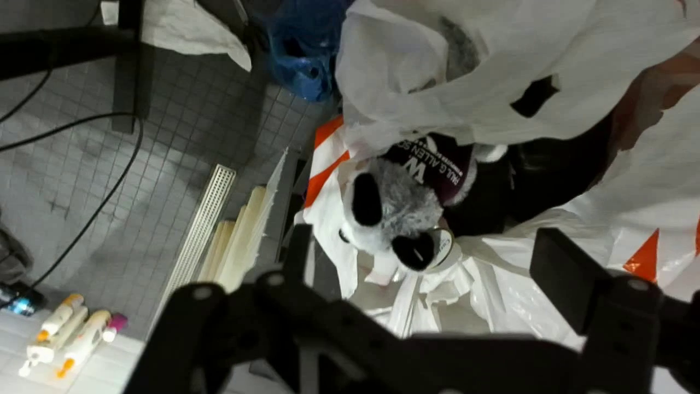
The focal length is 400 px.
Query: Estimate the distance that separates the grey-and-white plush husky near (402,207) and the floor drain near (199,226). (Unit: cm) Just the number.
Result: 134.9
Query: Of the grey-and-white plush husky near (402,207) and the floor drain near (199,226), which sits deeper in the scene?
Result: floor drain
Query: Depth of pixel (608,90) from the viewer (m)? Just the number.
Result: 0.166
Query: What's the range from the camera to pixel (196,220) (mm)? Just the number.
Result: 1459
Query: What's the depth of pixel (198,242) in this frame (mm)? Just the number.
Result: 1499
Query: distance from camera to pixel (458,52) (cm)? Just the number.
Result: 20.3
